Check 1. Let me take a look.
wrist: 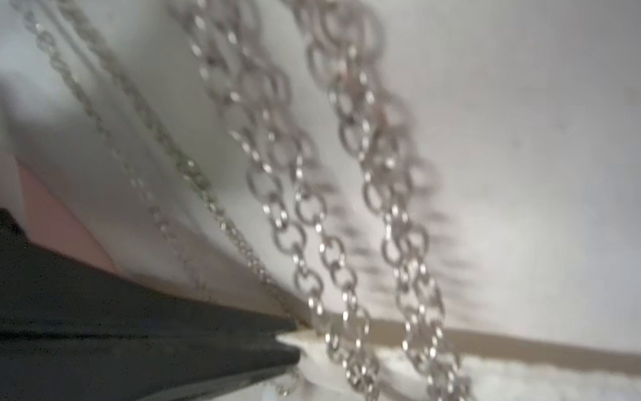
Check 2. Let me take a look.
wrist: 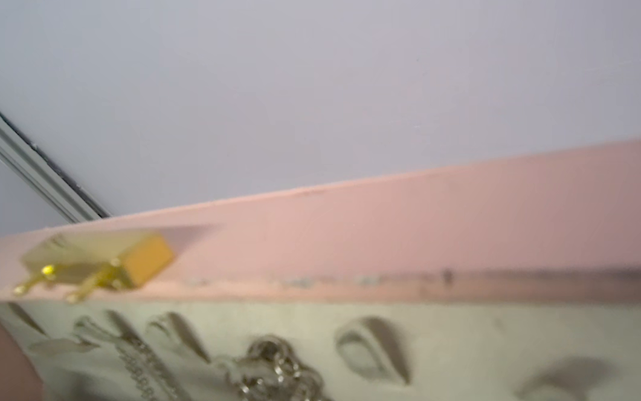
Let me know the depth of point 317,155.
It's 43.2 cm away.
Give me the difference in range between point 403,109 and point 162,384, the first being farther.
Approximately 25.1 cm.
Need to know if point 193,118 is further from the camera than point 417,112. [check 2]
yes
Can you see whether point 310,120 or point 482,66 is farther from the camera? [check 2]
Point 310,120 is the farther one.
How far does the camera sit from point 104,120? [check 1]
Close to 10.6 cm.
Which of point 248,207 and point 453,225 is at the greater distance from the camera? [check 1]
Point 248,207.
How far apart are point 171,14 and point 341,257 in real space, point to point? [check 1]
My estimate is 5.5 cm.
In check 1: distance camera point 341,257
Maybe 9.4 cm.
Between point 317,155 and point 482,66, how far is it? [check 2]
They're about 17.7 cm apart.
